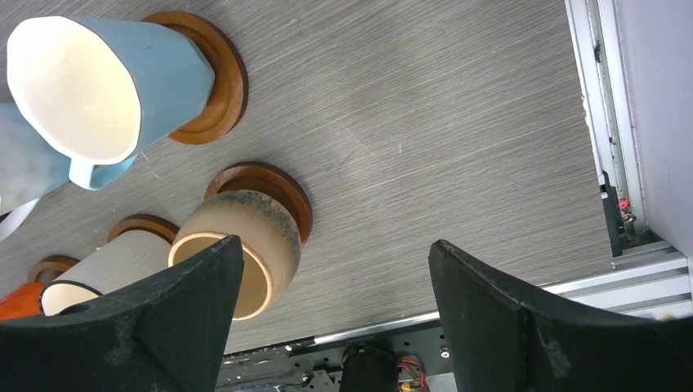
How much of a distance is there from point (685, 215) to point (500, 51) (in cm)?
20.6

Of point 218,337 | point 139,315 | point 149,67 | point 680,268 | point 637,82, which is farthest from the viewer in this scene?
point 680,268

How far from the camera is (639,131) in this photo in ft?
1.003

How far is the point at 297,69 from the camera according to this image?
290mm

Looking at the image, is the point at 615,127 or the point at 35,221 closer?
the point at 615,127

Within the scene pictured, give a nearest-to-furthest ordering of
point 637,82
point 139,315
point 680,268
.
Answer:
point 139,315, point 637,82, point 680,268

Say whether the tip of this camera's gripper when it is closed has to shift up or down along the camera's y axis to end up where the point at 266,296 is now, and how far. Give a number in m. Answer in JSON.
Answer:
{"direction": "down", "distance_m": 0.056}

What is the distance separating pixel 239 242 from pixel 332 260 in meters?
0.231

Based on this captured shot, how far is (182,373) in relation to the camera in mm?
93

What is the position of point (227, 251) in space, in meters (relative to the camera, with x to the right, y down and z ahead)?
(-0.042, 0.019, 0.129)

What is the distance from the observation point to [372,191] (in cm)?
32.7

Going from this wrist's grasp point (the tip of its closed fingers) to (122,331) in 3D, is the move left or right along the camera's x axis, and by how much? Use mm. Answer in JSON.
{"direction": "left", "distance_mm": 39}

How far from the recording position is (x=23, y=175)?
28.9 cm

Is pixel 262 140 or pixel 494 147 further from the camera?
pixel 262 140

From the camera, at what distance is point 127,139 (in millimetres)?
208

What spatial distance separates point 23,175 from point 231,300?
277 mm

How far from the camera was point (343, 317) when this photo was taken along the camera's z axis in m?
0.400

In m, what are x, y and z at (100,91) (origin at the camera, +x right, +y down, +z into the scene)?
(-0.144, -0.065, 0.208)

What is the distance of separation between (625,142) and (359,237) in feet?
0.853

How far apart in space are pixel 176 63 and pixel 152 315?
20.6 centimetres

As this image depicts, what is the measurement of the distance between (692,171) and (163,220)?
0.472 m

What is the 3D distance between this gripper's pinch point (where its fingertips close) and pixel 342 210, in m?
0.191

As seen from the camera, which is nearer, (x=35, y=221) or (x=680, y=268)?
(x=680, y=268)

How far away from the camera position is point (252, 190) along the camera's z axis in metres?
0.307

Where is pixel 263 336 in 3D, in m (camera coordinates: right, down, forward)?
(-0.097, 0.169, 0.435)

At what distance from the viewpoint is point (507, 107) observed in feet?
0.909

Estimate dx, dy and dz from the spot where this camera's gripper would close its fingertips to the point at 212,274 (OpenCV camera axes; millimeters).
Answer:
(-39, 6, -37)
